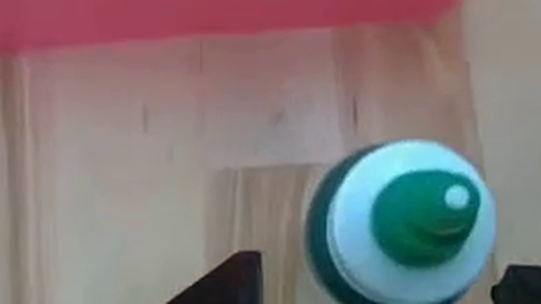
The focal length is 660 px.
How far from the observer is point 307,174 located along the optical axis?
0.203 m

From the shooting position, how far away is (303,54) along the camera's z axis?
8.23 inches

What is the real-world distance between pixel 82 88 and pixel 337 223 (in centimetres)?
12.4

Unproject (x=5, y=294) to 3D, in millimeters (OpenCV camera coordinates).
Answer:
(-77, 42, 198)

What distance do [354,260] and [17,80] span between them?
5.56 inches

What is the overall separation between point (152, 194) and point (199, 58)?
0.045m

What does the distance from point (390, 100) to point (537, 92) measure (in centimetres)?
4.9

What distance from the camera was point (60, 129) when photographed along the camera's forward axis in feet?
0.676

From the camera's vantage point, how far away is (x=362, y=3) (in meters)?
0.191

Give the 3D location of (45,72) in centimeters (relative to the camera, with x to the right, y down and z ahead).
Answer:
(-6.8, -2.4, 21.0)

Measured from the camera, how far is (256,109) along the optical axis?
0.205m

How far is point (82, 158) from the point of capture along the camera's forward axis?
8.05 inches

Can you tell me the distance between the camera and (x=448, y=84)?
20.7cm

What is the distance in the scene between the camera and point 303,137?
0.204 meters
